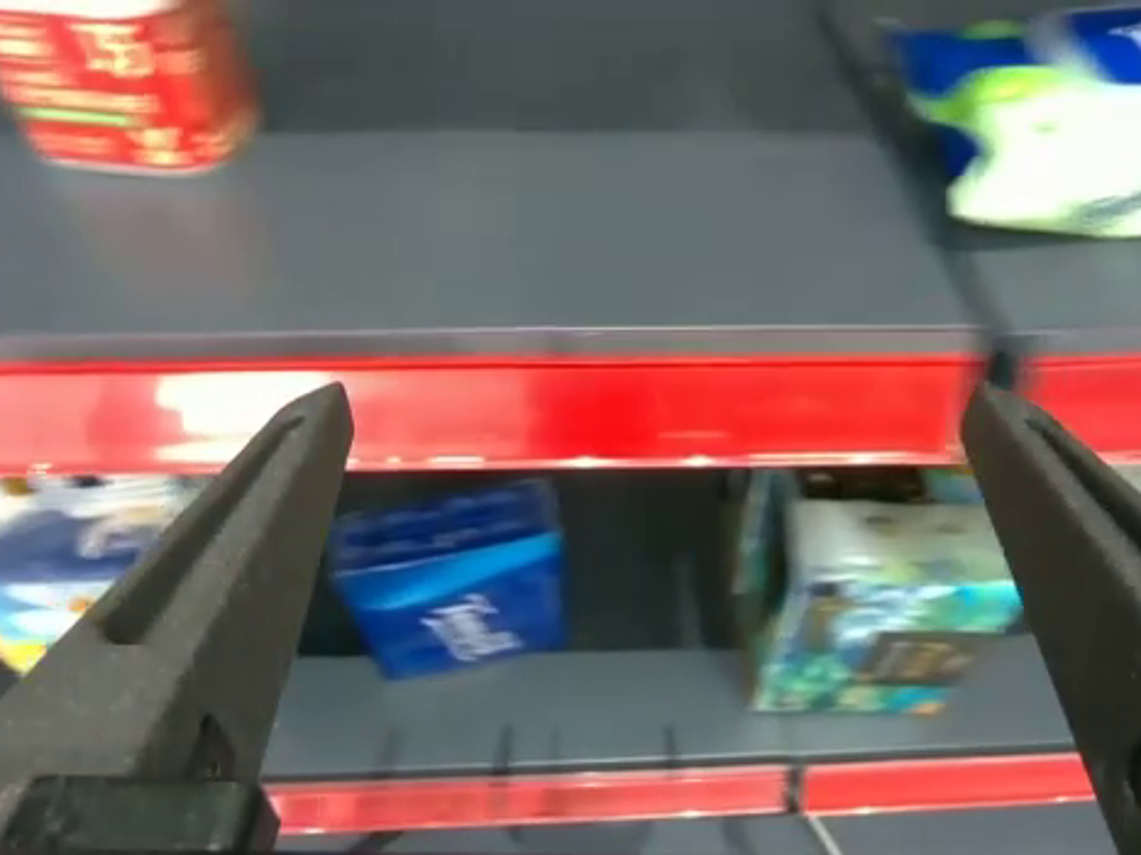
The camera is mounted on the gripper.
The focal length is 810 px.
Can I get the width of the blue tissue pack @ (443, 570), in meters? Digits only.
0.134
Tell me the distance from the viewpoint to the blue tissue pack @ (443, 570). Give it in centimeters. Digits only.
49.3
